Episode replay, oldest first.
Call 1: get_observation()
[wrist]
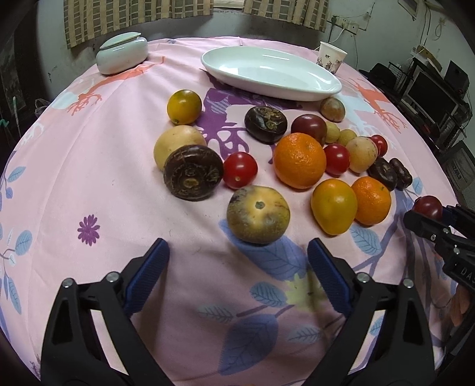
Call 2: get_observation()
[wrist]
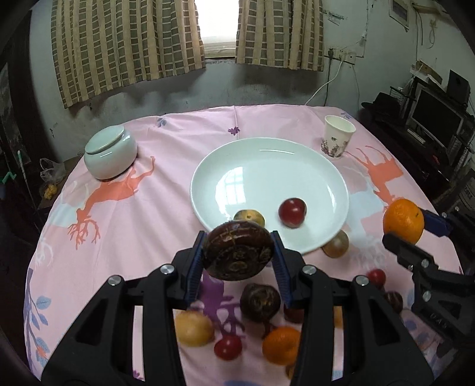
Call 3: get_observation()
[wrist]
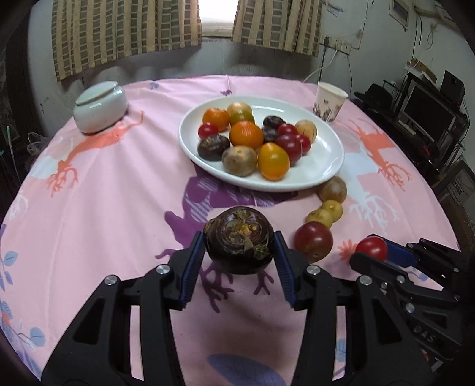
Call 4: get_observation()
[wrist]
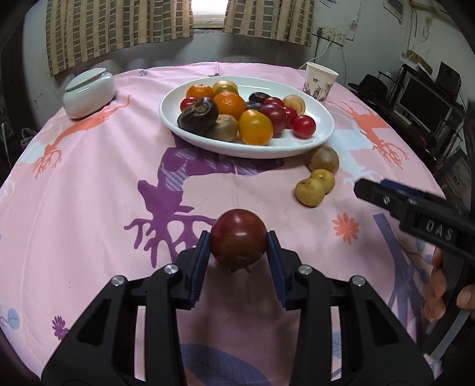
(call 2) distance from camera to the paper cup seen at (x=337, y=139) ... 32.2 centimetres
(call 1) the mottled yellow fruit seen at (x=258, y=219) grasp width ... 4.0 centimetres
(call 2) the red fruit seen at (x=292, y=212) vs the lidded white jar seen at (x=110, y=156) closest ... the red fruit
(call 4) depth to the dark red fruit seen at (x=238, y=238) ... 10.3 centimetres
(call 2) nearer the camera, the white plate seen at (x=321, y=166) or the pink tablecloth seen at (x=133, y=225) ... the pink tablecloth
